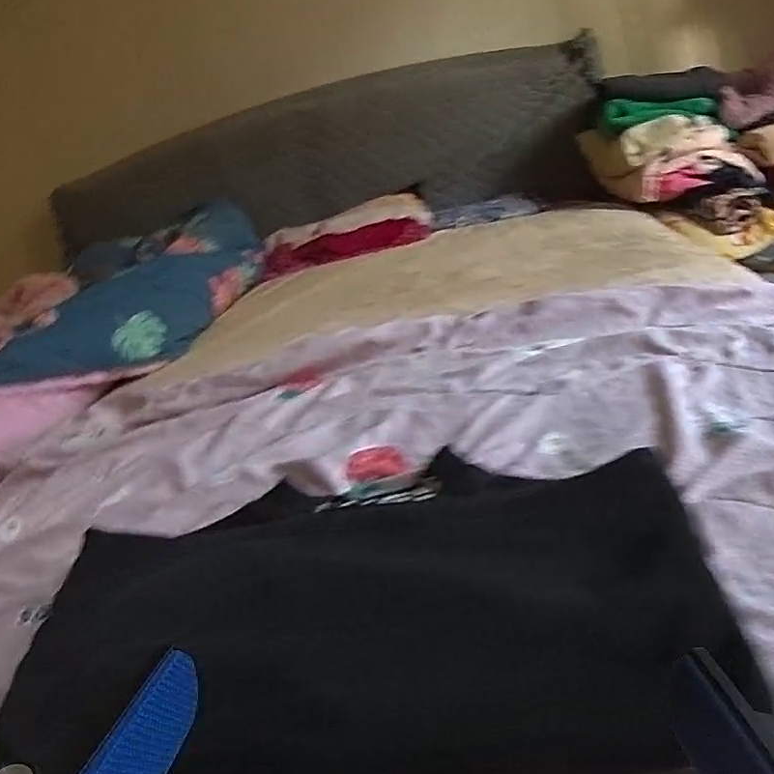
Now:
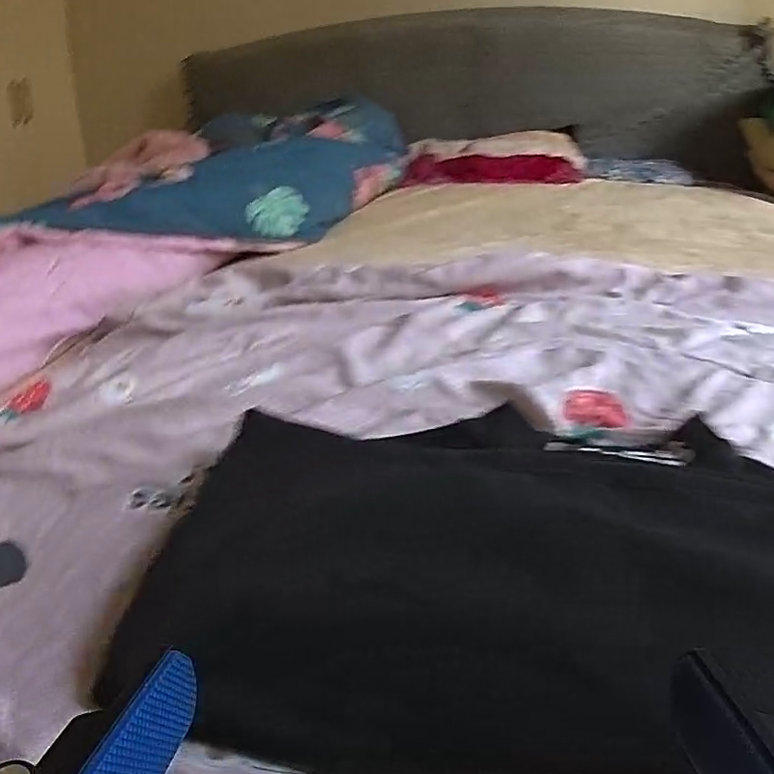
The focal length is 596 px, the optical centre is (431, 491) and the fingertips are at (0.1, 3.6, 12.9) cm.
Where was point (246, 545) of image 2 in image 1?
[83, 634]
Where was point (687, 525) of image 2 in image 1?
[423, 549]
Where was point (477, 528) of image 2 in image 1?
[241, 588]
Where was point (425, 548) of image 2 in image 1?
[201, 612]
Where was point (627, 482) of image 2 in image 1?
[376, 524]
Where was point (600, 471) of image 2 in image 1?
[354, 520]
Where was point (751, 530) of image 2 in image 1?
[480, 541]
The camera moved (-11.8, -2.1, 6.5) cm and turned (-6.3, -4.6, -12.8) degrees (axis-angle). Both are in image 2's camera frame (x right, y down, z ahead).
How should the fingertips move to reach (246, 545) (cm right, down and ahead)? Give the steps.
Same point in image 1: (83, 634)
Lens distortion: too large to triangulate
Depth by eye ≈ 29.1 cm
Right of the camera ≈ -9.4 cm
Down from the camera ≈ 2.8 cm
Offset = (right, down, depth) - fingertips = (-9.4, 2.8, 29.1) - (0.1, 3.6, 12.9) = (-9.5, -0.8, 16.2) cm
Between the fingers? no
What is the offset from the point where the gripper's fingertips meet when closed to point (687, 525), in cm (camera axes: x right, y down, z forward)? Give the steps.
Same point in image 1: (423, 549)
Lens distortion: too large to triangulate
Depth by eye ≈ 29.8 cm
Right of the camera ≈ 13.7 cm
Down from the camera ≈ 1.8 cm
Offset = (right, down, depth) - fingertips = (13.7, 1.8, 29.8) - (0.1, 3.6, 12.9) = (13.6, -1.8, 16.9) cm
Between the fingers? no
